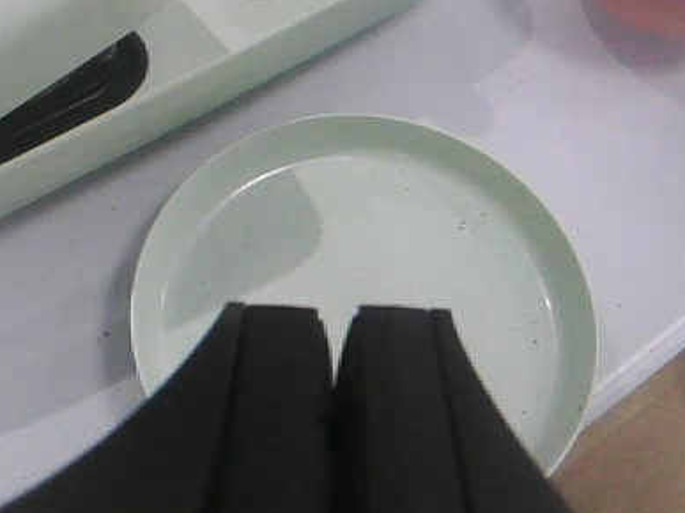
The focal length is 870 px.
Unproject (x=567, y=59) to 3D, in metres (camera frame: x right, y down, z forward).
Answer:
(0.119, -0.105, 0.454)

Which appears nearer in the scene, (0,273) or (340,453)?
(340,453)

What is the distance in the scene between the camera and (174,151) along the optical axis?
0.399 m

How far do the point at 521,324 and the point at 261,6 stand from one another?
17.6 centimetres

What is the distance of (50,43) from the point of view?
0.288 metres

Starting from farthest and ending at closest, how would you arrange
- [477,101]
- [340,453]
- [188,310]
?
1. [477,101]
2. [188,310]
3. [340,453]

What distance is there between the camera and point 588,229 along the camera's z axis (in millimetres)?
402

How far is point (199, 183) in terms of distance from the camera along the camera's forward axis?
1.209 ft

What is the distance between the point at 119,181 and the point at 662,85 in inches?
11.08

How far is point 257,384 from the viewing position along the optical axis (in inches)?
3.85

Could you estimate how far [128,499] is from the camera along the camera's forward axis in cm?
7.5

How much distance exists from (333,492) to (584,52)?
41.8 cm

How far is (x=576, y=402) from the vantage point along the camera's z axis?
342mm

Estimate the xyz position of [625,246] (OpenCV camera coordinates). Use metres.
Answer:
(0.129, -0.005, 0.399)

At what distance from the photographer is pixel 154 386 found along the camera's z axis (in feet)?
1.092

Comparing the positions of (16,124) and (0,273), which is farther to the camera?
(0,273)

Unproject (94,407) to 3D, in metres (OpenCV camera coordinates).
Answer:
(-0.094, 0.057, 0.338)

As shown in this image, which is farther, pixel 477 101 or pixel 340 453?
pixel 477 101

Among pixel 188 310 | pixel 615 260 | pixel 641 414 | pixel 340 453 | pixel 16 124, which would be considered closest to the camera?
pixel 340 453

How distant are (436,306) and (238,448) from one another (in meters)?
0.289

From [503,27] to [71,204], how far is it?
243 millimetres

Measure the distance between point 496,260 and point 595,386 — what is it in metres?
0.070

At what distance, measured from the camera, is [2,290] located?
358 mm
